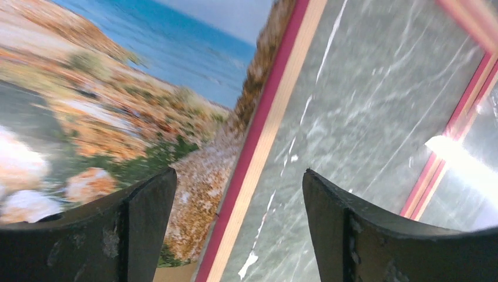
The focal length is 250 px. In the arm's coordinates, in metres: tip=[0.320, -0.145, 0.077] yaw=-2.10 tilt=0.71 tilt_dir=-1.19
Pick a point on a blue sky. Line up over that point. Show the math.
Blue sky: at (237, 17)
Going straight down, the gripper lands at: (205, 141)
Offset right in the image: about 0.026 m
Offset up in the image: about 0.090 m
Image right, in the arm's axes = (cos(yaw), sin(yaw)) = (cos(-2.10), sin(-2.10)) = (-0.505, -0.863)
Image up, in the arm's axes = (-sin(yaw), cos(yaw)) = (0.863, -0.505)
Move = offset right * image right + offset up * image up = 0.026 * (-0.505, -0.863) + 0.090 * (0.863, -0.505) = (0.065, -0.068) m
Target = tip + move = (0.320, -0.145) + (0.065, -0.068) = (0.385, -0.213) m
Distance to move = sqrt(0.065^2 + (-0.068)^2) = 0.094 m
Lined up before moving (within 0.02 m)? 0.094 >= 0.02, so no
